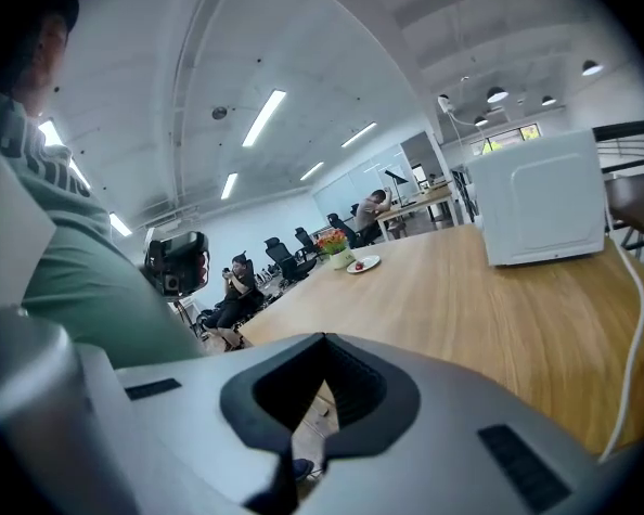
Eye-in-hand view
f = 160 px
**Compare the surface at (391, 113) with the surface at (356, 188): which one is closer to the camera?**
the surface at (391, 113)

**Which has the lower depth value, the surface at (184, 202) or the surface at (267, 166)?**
the surface at (184, 202)

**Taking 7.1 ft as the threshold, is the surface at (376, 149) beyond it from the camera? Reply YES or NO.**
YES

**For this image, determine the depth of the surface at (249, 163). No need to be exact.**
approx. 14 ft

